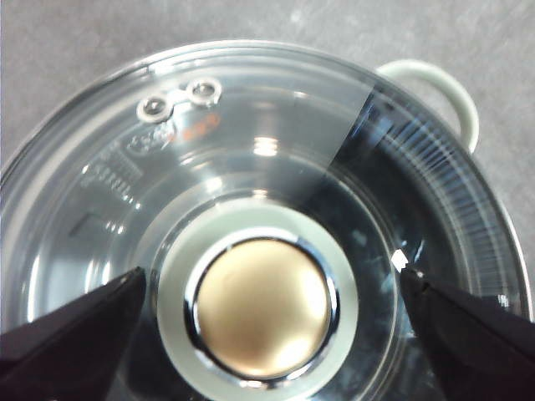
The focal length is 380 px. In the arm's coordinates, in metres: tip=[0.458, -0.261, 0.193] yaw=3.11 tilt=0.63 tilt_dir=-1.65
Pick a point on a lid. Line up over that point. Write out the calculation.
Lid: pixel (212, 149)
Where the gripper would land: (273, 277)
Gap right in the picture ≈ -0.030 m
Gap up in the picture ≈ 0.069 m
Picture right, in the arm's axes = (cos(yaw), sin(yaw)) = (cos(3.11), sin(3.11)) = (-1.000, 0.032)
Picture up, in the arm's axes = (-sin(yaw), cos(yaw)) = (-0.032, -1.000)
Move = gap right * picture right + gap up * picture up = -0.030 * (-1.000, 0.032) + 0.069 * (-0.032, -1.000) = (0.028, -0.070) m
Target = tip + move = (0.458, -0.261) + (0.028, -0.070) = (0.486, -0.331) m
Distance to move = sqrt(0.028^2 + (-0.070)^2) = 0.075 m
Lined up before moving (within 0.02 m)? 0.075 >= 0.02, so no
